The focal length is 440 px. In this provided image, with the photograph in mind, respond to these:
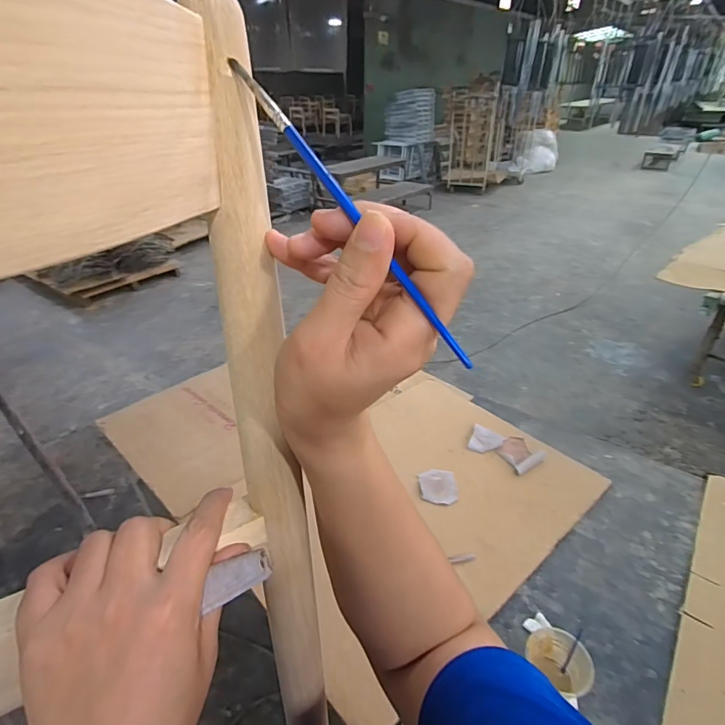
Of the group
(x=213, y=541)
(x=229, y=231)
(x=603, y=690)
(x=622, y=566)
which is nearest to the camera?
(x=229, y=231)

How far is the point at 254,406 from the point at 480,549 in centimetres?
101.6

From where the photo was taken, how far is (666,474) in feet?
4.170

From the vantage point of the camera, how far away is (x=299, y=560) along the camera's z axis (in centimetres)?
30.4

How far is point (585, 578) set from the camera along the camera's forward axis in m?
0.990

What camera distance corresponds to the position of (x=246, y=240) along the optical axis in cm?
23.4

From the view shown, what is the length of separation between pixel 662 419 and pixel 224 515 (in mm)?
2745

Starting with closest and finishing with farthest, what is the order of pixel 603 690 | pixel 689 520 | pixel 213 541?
pixel 213 541 < pixel 603 690 < pixel 689 520

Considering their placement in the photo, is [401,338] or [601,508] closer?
[401,338]

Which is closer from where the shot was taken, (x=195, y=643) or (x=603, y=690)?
(x=195, y=643)

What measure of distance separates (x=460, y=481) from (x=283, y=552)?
40.56 inches

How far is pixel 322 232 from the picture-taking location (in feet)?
0.673

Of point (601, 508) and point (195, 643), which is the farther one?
point (601, 508)

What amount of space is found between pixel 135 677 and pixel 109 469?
2269mm

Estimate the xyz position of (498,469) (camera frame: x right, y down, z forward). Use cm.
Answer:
(39.9, 31.5, 125.9)

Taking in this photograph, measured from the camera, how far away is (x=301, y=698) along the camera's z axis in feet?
1.117

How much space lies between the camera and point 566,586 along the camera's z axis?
0.982 meters

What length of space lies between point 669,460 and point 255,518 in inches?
92.25

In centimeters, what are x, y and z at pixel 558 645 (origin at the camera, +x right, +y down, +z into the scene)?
(36.4, 52.5, 77.8)

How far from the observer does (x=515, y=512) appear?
1102 millimetres

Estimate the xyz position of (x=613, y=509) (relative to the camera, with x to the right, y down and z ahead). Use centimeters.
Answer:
(69.0, 40.6, 115.9)

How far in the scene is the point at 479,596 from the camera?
3.376 ft

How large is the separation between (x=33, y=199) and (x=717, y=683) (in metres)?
1.306
